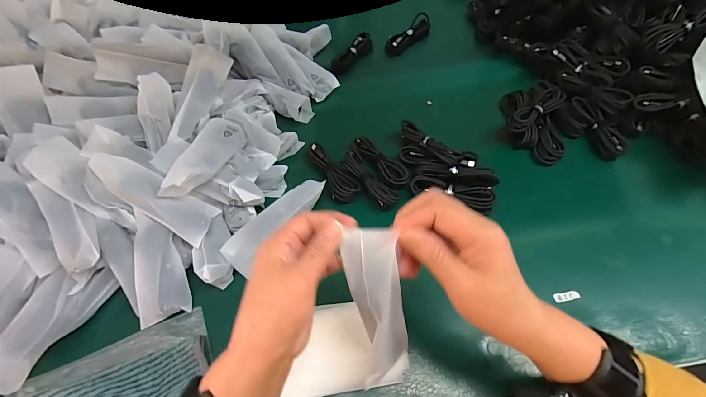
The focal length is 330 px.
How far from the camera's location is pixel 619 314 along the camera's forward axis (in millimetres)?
366

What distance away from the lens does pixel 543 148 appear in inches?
18.94

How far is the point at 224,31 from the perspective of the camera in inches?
21.26

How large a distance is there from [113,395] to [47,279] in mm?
155

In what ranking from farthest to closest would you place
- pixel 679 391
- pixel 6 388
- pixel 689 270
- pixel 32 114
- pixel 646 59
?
pixel 646 59, pixel 32 114, pixel 689 270, pixel 6 388, pixel 679 391

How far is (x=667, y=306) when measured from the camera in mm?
362

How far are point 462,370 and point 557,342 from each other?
193 millimetres

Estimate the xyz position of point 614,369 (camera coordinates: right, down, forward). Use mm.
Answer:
(182, 119, 230)

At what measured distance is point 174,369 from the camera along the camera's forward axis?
1.173 ft

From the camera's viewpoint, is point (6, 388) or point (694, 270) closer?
point (6, 388)

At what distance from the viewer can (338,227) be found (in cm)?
26.0

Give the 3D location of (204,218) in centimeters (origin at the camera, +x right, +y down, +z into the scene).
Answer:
(-19.1, 2.5, 42.4)

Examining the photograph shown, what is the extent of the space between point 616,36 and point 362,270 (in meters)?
0.567

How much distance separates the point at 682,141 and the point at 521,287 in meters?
0.443

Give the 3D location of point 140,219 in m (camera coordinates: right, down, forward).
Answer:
(-0.258, 0.026, 0.400)

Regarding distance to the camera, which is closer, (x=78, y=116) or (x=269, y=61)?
(x=78, y=116)

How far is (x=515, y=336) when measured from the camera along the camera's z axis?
0.748 ft

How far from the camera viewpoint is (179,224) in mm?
411

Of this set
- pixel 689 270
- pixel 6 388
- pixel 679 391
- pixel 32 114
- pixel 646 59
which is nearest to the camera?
pixel 679 391

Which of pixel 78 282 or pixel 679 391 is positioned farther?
pixel 78 282

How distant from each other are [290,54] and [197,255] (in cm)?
36.7

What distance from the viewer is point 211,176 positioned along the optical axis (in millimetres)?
422

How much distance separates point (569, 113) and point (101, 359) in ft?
2.301
